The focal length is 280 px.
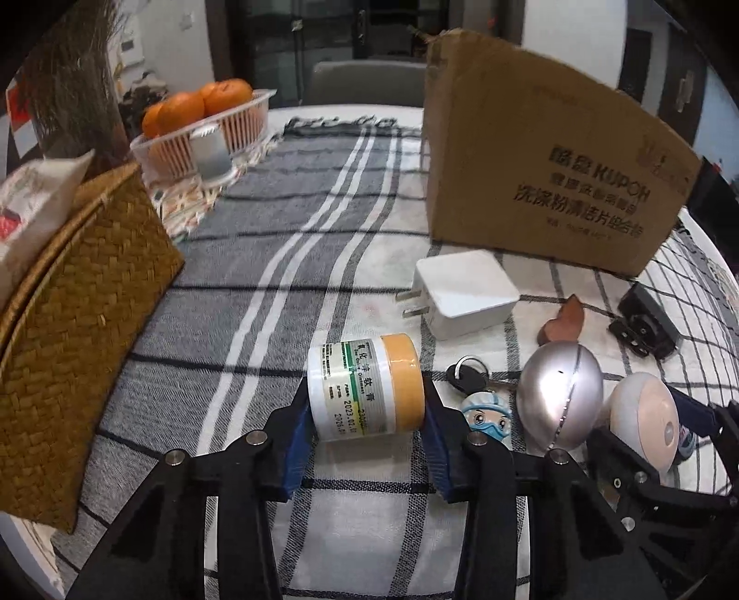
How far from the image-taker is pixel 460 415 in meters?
0.09

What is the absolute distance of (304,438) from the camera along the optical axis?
0.280 feet

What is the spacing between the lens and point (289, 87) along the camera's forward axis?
45.68 inches

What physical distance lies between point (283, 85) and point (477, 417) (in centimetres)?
175.3

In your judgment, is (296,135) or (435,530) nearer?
(435,530)

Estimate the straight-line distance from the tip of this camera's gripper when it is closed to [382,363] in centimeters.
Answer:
4.0

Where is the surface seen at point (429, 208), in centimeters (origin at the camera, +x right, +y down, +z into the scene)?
(4.7, -7.9, 19.9)

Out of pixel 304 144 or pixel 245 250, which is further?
pixel 304 144

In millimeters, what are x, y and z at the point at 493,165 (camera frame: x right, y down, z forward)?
(77, -90, 143)

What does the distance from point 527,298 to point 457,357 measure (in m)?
0.07

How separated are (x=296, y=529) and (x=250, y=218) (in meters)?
0.24

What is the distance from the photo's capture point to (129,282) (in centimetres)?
13.9

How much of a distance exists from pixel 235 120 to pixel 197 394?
0.36 m

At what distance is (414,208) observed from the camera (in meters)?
0.23

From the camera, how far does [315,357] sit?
98 mm

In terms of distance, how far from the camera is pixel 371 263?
191mm

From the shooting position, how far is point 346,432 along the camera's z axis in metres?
0.09

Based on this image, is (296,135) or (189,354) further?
(296,135)

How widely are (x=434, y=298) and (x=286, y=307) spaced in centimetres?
8.9

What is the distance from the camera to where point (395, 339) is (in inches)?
4.03

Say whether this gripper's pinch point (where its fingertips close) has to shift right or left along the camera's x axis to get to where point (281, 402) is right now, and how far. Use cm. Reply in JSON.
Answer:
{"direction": "left", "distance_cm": 4.3}

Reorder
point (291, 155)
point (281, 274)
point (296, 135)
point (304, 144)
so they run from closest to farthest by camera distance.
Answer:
point (281, 274), point (291, 155), point (304, 144), point (296, 135)

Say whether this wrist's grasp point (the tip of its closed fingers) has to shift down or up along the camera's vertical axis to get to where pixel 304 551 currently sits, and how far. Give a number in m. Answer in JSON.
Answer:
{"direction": "down", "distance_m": 0.070}

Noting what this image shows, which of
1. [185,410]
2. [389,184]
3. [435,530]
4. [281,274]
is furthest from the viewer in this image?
[389,184]

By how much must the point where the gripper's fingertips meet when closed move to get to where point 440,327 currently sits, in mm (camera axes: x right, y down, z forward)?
(40, -27, 17)

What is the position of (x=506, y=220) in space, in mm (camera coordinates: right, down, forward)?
(98, -65, 174)

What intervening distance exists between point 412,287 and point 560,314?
10.2cm
